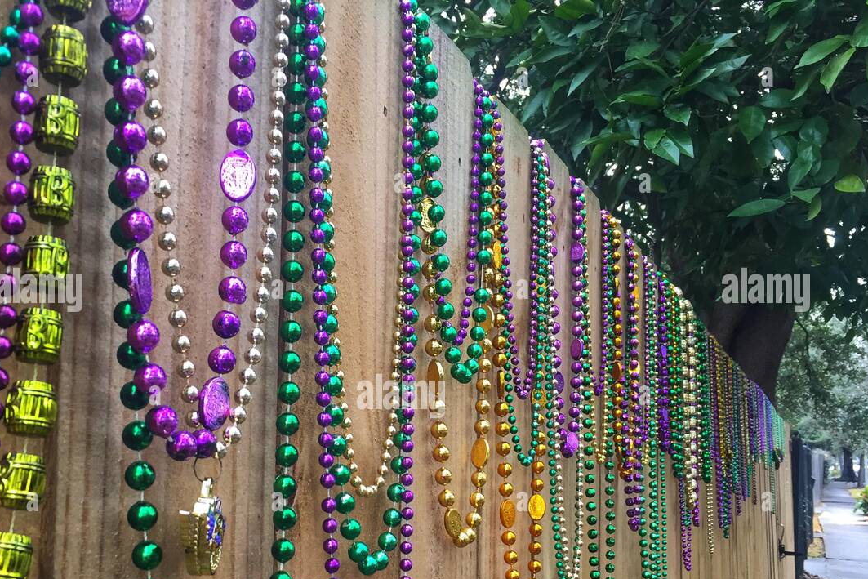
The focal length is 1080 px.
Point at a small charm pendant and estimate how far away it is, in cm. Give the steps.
Pixel: (203, 533)
Endpoints: (200, 575), (208, 480)
Size in the image = √((208 - 200)² + (575 - 480)²) = 95 px
Physical size ≈ 4.2 cm
Distance from the camera = focal length · physical size / size in the image = 1080 · 4.2 / 95 = 47.7 cm
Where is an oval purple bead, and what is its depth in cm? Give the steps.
Pixel: (140, 281)
Endpoints: (136, 247), (143, 313)
Size in the image = √((143 - 136)² + (313 - 247)²) = 66 px
Physical size ≈ 2.8 cm
Distance from the camera = focal length · physical size / size in the image = 1080 · 2.8 / 66 = 45.8 cm
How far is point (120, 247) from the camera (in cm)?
45.8
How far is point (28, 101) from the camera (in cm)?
42.0
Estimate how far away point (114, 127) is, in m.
0.456
